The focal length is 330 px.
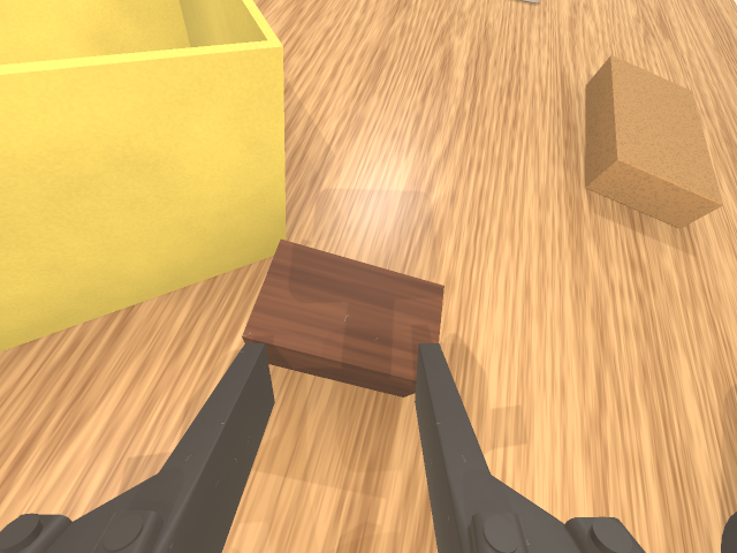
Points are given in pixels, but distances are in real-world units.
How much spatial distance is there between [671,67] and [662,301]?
11.62 inches

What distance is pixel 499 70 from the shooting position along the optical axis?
0.840 ft

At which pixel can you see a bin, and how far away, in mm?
(133,153), 76 mm

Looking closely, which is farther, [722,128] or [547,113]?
[722,128]

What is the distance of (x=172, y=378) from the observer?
0.12 m

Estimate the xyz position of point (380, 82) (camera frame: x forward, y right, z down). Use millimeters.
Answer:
(218, 8, -128)

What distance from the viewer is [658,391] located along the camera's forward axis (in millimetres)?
159

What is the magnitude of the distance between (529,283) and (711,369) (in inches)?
4.10

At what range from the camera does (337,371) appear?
0.11 meters

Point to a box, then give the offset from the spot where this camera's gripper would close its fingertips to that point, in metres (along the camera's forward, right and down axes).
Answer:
[647, 145], offset (0.109, 0.180, -0.109)

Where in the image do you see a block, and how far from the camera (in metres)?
[344,319], 0.107 metres

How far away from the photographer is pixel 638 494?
0.14m

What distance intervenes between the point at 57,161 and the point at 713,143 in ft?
1.38

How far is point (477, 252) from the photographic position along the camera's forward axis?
0.17 meters

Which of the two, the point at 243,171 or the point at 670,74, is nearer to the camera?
the point at 243,171

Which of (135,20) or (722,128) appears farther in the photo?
(722,128)

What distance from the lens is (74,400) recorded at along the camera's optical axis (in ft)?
0.36

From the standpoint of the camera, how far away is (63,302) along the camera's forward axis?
106 millimetres

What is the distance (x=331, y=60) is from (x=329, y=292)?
18.2 centimetres

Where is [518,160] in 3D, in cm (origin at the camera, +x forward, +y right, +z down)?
(21.3, 9.6, -7.4)
